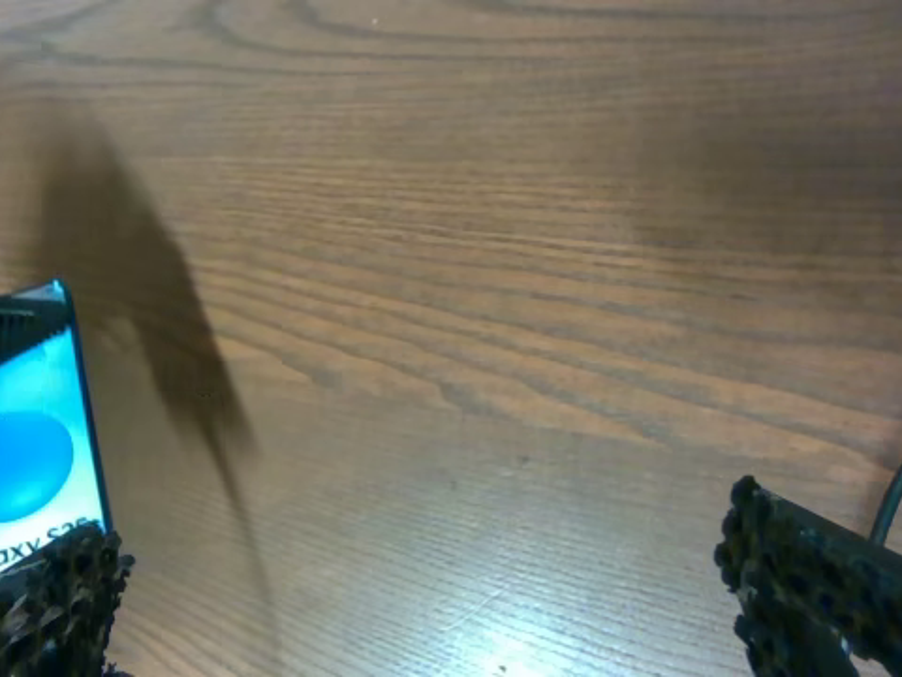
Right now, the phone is 0.257 meters from the gripper tips.
